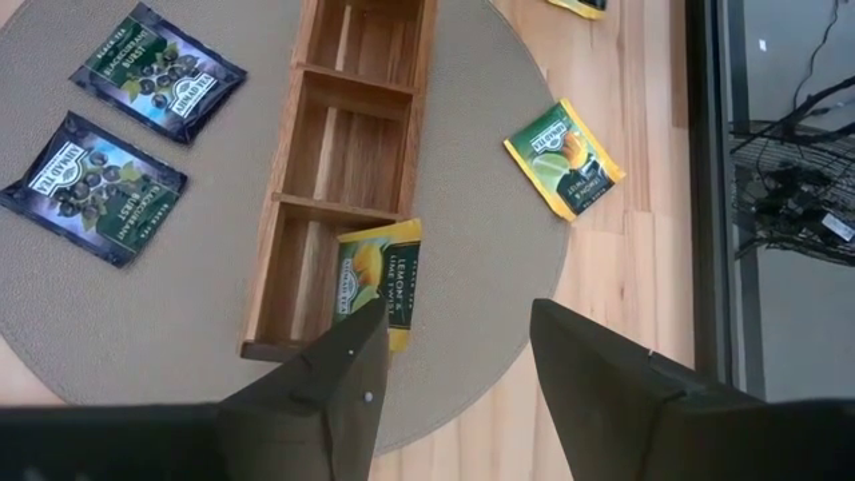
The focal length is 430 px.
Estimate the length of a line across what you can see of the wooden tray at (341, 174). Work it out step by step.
Actual size ≈ 7.7 cm
Edge pixels: (274, 168), (413, 191)
Size in pixels = √((413 - 274)² + (191 - 168)²) = 141 px
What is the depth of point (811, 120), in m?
1.479
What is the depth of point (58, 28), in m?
0.259
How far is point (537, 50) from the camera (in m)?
0.339
